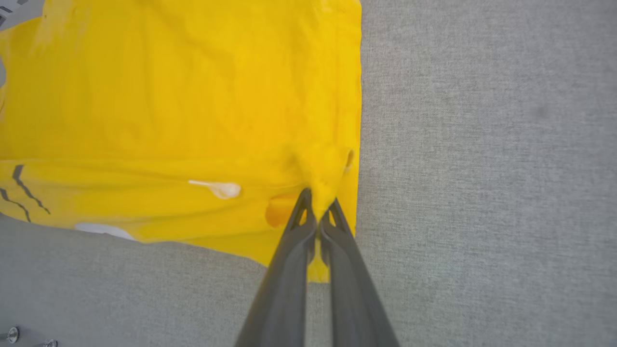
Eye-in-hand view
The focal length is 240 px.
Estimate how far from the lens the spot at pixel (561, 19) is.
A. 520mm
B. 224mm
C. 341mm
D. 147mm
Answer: D. 147mm
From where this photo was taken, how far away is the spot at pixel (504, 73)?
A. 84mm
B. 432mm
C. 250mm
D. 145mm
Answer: D. 145mm
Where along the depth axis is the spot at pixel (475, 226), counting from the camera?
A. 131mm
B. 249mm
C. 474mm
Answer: A. 131mm
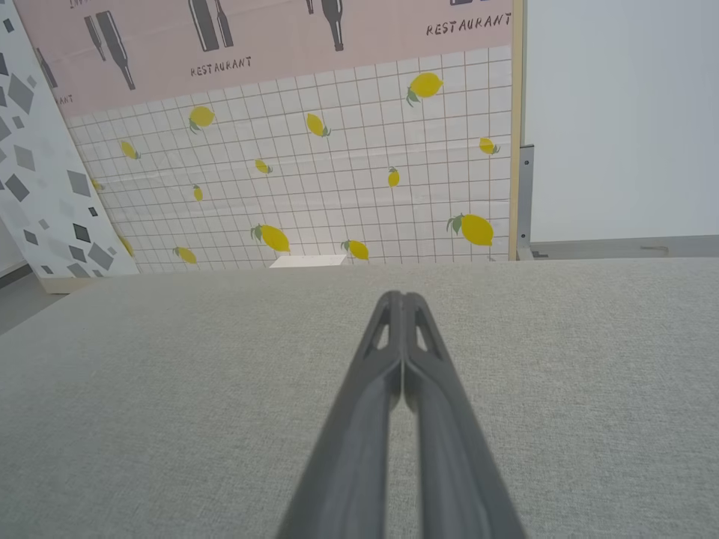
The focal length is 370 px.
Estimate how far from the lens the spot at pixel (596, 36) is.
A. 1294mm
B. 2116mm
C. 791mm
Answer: C. 791mm
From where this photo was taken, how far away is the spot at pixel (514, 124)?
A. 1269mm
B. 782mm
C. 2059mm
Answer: B. 782mm
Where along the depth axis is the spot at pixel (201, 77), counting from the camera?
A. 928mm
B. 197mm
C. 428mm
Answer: A. 928mm
